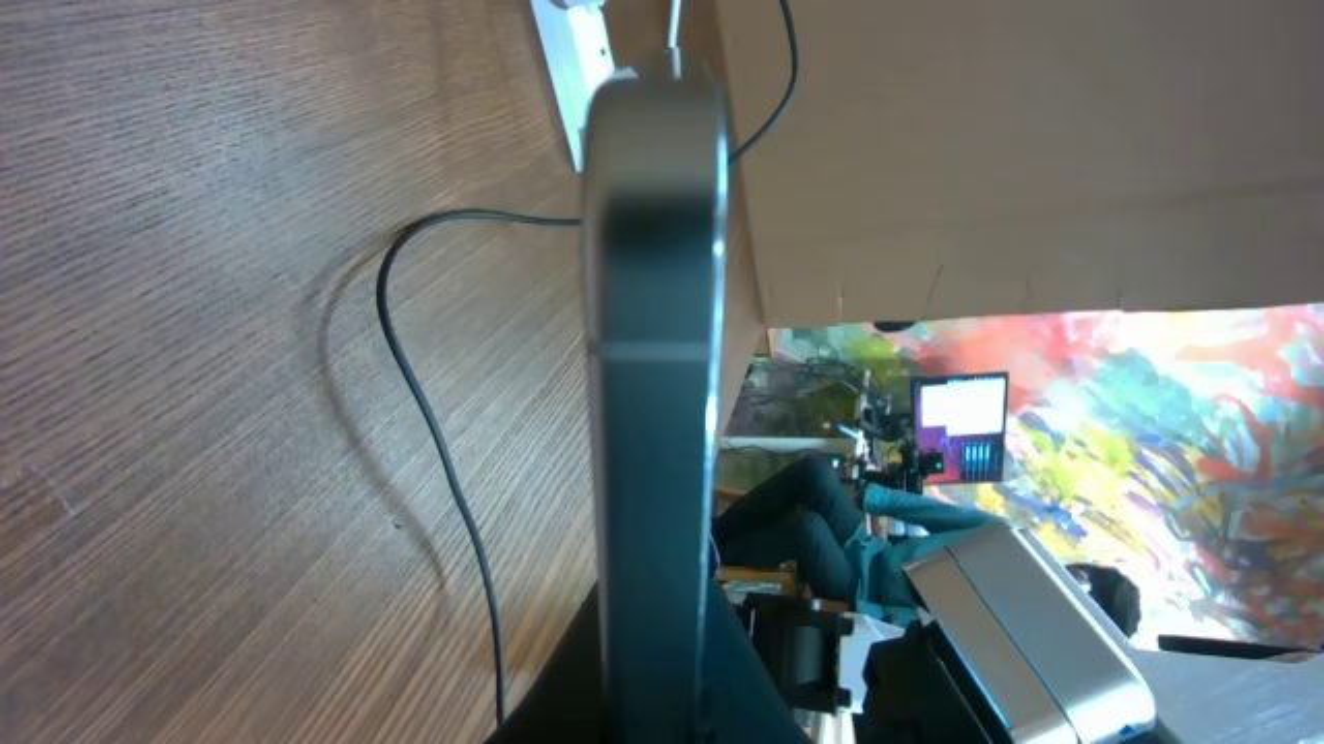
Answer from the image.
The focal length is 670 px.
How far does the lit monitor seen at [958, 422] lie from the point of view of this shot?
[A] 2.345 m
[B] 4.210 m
A
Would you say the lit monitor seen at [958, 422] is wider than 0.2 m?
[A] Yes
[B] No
A
